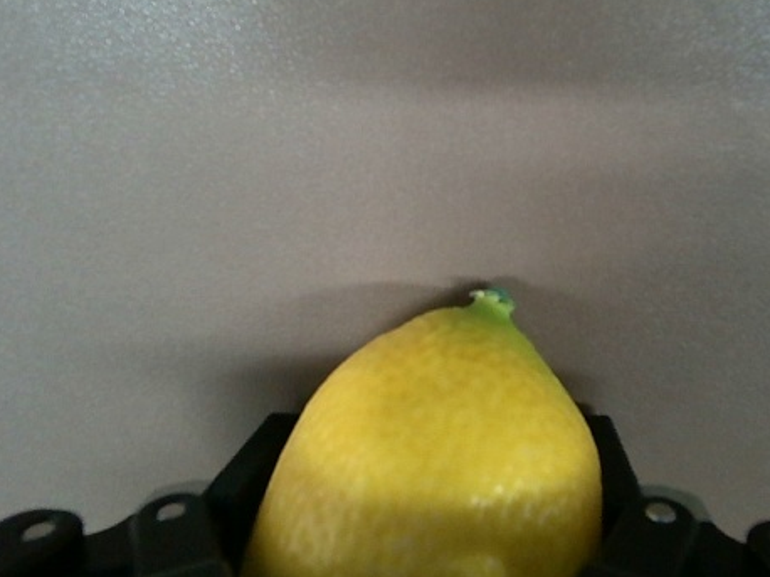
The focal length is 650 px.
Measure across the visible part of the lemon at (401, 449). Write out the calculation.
True size ≈ 5.6 cm
Endpoints: (284, 449), (595, 449)
Size in pixels = 595 − 284 = 311 px
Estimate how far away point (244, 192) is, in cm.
13.8
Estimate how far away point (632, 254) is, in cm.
14.4
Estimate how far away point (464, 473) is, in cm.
10.1
